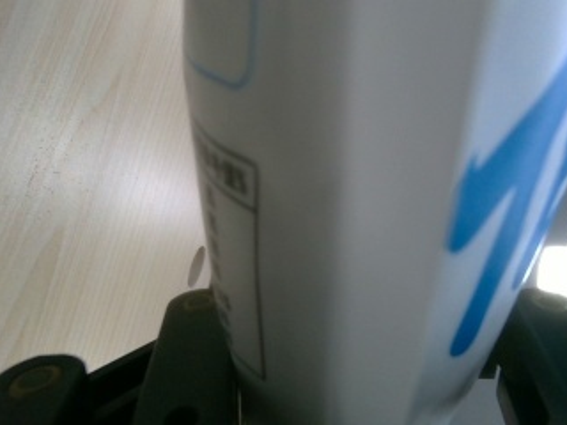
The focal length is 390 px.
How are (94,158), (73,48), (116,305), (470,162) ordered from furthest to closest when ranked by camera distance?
(116,305) → (94,158) → (73,48) → (470,162)

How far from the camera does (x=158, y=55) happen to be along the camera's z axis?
0.245 meters

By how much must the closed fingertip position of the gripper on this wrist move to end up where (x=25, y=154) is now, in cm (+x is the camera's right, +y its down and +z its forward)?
(-12.1, -3.0, 5.1)

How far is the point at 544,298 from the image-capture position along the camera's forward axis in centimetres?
7.2

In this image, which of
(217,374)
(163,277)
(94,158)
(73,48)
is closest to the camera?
(217,374)

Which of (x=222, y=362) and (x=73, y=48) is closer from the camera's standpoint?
(x=222, y=362)

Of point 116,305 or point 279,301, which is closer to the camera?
point 279,301

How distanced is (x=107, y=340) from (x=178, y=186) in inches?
4.96

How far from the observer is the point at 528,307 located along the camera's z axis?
2.75 inches

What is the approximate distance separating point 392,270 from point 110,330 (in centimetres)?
26.6

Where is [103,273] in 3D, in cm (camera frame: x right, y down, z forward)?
(-10.8, 3.7, 24.3)

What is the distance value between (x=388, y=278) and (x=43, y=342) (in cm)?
21.2

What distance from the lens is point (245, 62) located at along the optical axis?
0.043 m

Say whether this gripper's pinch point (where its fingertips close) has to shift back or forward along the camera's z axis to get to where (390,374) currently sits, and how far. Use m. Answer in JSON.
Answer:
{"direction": "back", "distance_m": 0.056}

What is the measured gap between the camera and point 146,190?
0.271 metres

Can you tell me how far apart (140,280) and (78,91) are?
157 mm

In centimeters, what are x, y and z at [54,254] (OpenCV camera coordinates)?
(-11.0, 2.0, 19.4)

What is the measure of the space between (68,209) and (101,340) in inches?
4.27

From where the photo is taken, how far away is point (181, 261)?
379 mm

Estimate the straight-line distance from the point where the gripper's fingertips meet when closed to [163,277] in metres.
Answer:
0.264

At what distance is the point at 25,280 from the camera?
179mm

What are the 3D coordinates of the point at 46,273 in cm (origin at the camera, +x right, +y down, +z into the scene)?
(-11.2, 2.9, 19.1)

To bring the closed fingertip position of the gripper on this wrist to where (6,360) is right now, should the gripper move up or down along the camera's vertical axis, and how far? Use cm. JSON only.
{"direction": "down", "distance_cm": 5.9}

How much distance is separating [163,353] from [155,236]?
0.815ft

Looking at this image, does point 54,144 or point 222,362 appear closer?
point 222,362

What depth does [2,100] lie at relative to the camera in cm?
14.6

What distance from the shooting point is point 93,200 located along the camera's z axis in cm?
21.4
